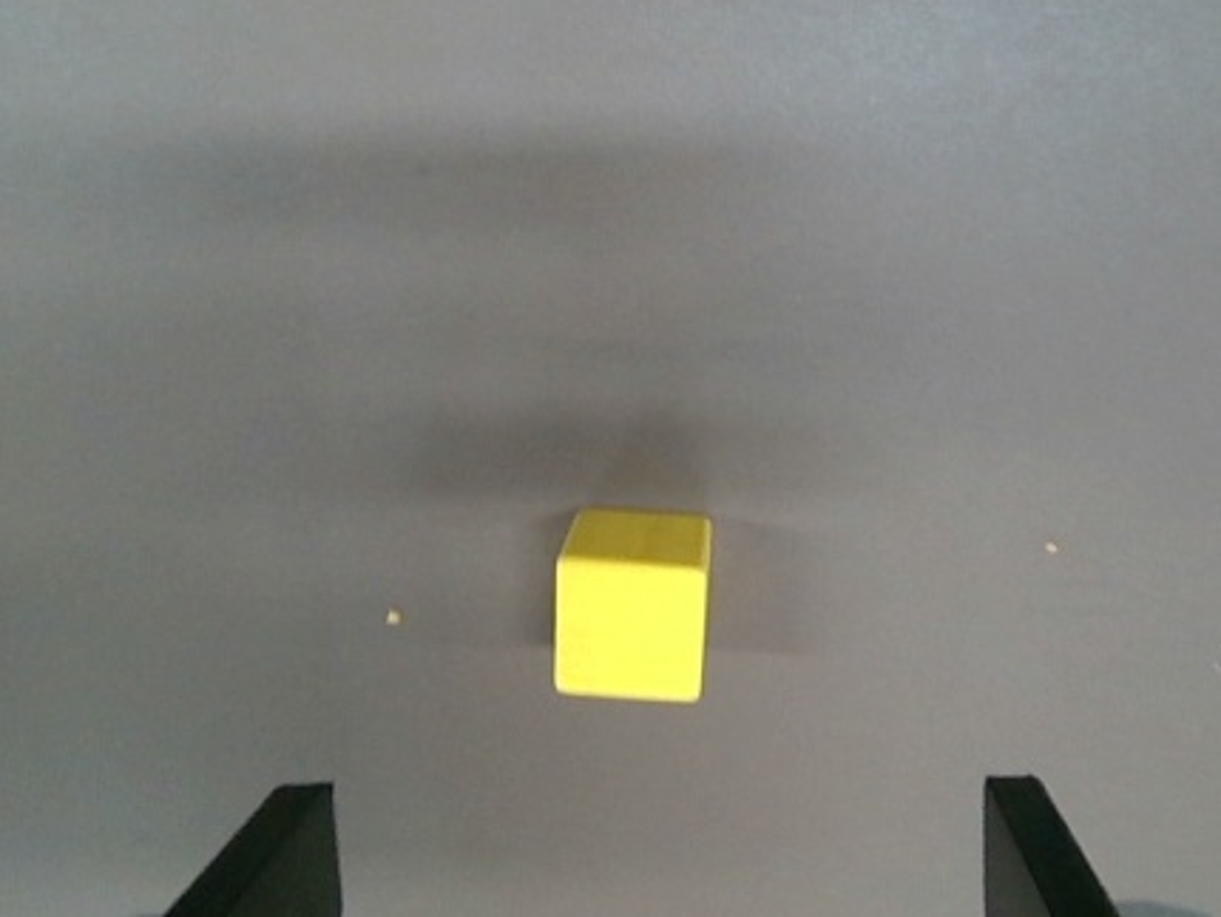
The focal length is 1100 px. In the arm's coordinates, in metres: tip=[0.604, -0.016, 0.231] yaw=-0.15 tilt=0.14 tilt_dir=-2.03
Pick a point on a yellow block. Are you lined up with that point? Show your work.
Yellow block: pixel (634, 608)
Going straight down, the gripper lands at: (725, 402)
Offset right in the image: about -0.029 m
Offset up in the image: about -0.059 m
Image right, in the arm's axes = (cos(yaw), sin(yaw)) = (cos(-0.15), sin(-0.15)) = (0.989, -0.149)
Image up, in the arm's axes = (-sin(yaw), cos(yaw)) = (0.149, 0.989)
Move = offset right * image right + offset up * image up = -0.029 * (0.989, -0.149) + (-0.059) * (0.149, 0.989) = (-0.037, -0.054) m
Goal = tip + move = (0.604, -0.016) + (-0.037, -0.054) = (0.567, -0.070) m
Distance to move = sqrt((-0.037)^2 + (-0.054)^2) = 0.065 m
Lined up (within 0.02 m)? 0.065 >= 0.02, so no
